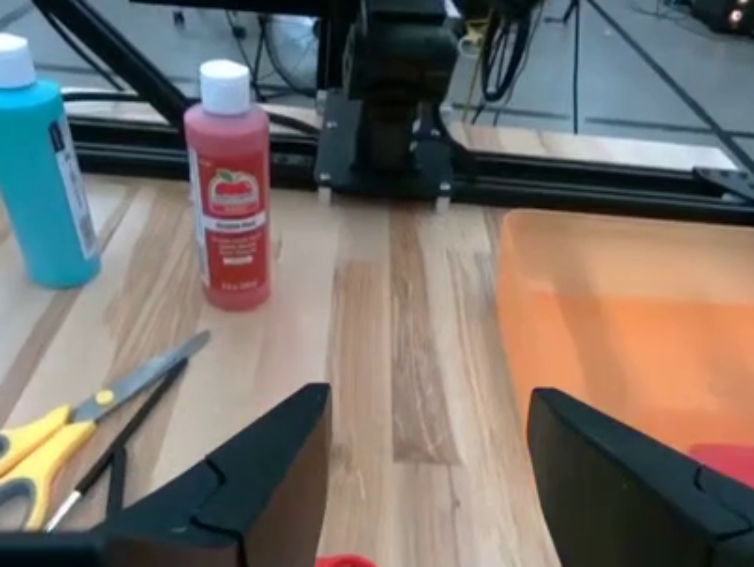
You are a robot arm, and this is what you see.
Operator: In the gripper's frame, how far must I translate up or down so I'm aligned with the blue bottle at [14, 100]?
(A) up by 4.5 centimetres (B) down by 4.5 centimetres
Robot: A
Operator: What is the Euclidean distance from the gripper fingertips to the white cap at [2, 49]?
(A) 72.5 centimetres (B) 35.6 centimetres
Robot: B
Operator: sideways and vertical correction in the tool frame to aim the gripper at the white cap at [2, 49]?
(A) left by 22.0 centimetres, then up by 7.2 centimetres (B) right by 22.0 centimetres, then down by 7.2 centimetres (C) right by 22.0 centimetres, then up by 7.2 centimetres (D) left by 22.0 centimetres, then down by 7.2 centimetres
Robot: A
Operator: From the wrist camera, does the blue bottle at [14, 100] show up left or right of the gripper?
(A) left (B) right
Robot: A
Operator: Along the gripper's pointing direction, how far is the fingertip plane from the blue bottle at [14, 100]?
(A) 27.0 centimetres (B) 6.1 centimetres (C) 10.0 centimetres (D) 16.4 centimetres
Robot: A
